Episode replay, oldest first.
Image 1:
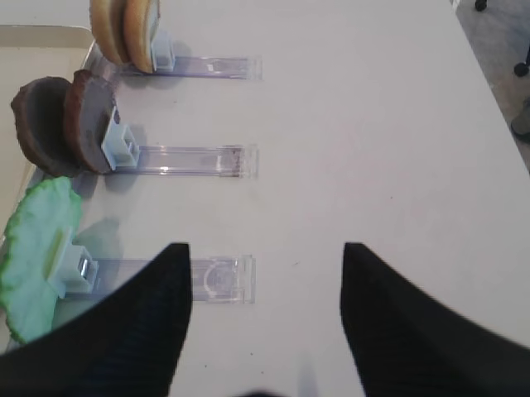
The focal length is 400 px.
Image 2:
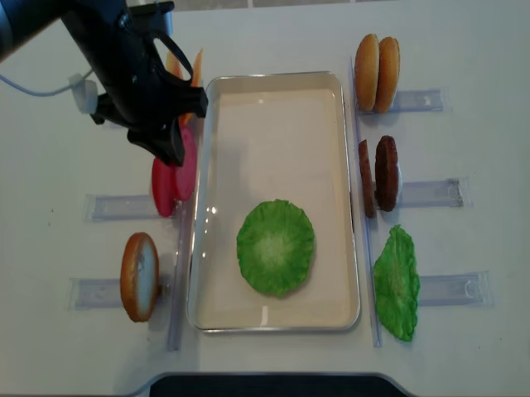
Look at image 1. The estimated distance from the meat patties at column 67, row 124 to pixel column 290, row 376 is 23.3 centimetres.
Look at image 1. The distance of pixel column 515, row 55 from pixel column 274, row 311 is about 188.5 centimetres.
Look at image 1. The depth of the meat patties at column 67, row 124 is 28.8 centimetres.
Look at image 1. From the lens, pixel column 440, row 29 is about 52.8 centimetres away.
